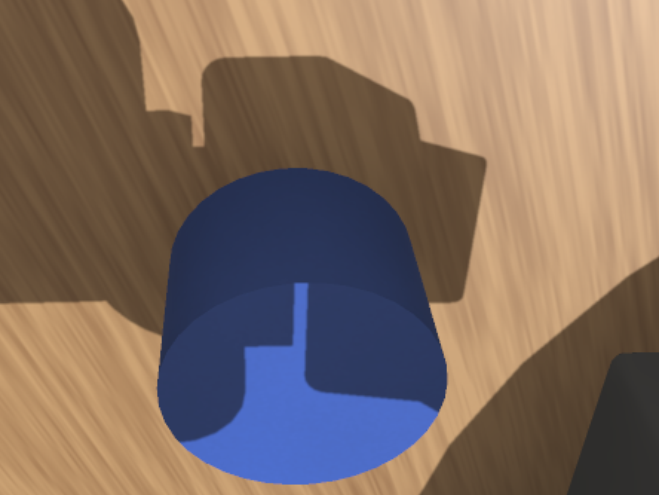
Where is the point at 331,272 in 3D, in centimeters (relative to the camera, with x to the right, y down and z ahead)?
(0.0, 0.3, 8.9)

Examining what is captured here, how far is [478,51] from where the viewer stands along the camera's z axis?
97 mm

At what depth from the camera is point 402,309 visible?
0.091 m

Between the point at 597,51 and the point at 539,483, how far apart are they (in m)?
0.083

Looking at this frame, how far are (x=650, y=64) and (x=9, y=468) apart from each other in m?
0.116

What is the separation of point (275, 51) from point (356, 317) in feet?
0.106

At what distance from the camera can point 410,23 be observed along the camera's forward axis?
0.094 m

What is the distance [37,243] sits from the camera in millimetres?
108

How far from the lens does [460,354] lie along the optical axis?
0.129 meters

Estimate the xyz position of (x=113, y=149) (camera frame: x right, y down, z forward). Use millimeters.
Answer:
(-27, -12, 101)

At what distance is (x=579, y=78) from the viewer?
0.101m

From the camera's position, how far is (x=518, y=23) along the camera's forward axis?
0.314ft

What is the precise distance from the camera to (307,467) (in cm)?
10.6
